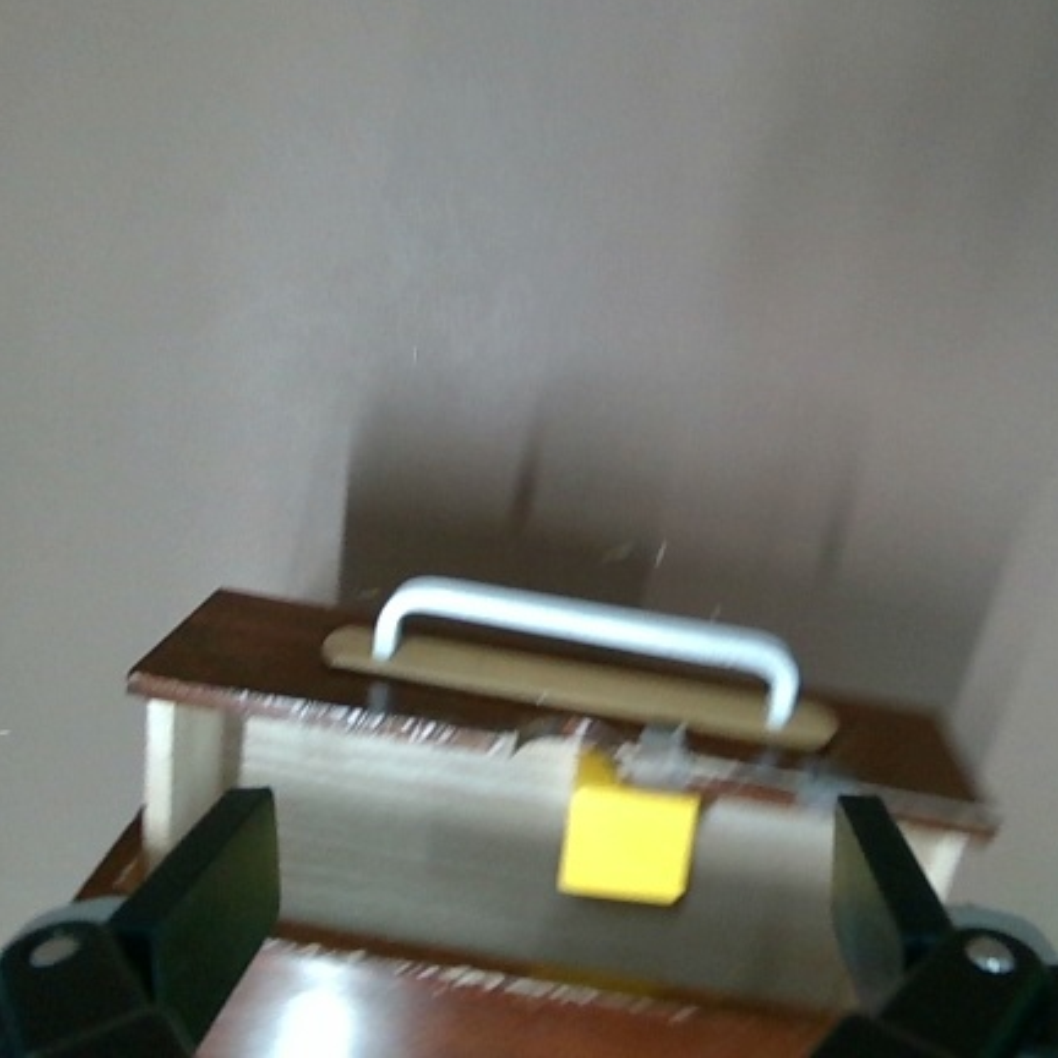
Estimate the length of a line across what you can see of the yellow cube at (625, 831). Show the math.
Physical span ≈ 5.3 cm
Edges: (566, 820), (694, 844)
Span in the image = √((694 − 566)² + (844 − 820)²) = 130 px
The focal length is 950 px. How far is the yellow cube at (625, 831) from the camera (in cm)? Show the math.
Depth = focal length × physical span ÷ span in the image = 950 × 5.3 ÷ 130 = 38.7 cm
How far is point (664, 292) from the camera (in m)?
0.478
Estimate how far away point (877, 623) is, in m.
0.533
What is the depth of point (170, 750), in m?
0.369
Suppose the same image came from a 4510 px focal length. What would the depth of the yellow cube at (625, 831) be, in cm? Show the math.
Depth = focal length × physical span ÷ span in the image = 4510 × 5.3 ÷ 130 = 183.9 cm
